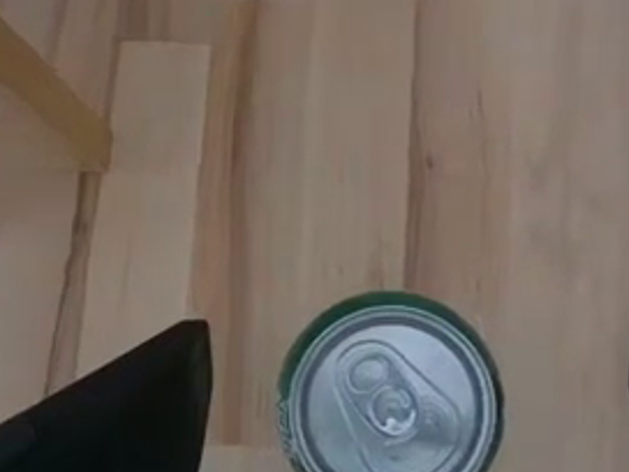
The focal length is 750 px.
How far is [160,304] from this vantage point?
1.075 feet

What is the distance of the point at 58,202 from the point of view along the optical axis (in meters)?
0.338

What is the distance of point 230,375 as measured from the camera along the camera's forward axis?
0.321 metres

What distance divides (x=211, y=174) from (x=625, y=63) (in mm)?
196

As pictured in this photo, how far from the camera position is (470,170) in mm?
331

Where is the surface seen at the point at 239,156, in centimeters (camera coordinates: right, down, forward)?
(-3.3, -3.6, 33.8)

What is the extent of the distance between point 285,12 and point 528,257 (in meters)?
0.158

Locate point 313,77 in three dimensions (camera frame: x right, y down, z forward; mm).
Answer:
(0, -72, 343)

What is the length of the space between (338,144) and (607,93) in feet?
0.411

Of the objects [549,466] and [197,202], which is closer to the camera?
[549,466]

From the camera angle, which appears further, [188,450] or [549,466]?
[549,466]

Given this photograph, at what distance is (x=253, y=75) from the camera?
0.345 meters

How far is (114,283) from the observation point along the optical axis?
33.1cm

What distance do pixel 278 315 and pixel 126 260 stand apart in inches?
2.79

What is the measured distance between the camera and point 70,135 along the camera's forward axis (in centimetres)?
30.1

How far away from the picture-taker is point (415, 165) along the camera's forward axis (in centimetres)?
33.3

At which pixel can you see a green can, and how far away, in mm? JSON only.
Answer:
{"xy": [387, 406], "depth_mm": 195}
